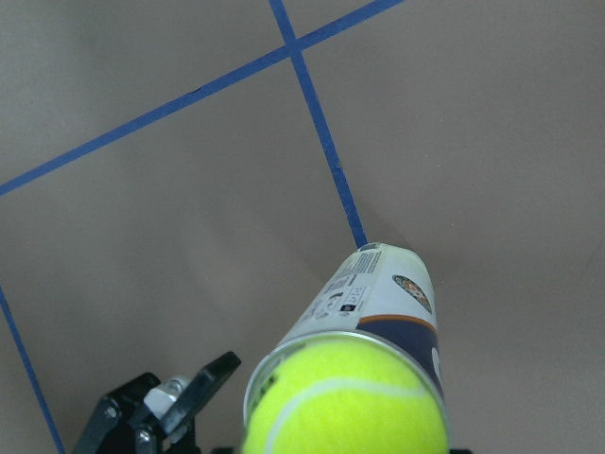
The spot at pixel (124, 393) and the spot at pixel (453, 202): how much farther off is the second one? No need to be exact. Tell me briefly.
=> by 0.09 m
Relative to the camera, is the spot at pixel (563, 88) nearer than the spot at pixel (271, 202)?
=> yes
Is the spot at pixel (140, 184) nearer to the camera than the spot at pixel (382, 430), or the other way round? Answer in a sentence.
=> The closer one is the spot at pixel (382, 430).
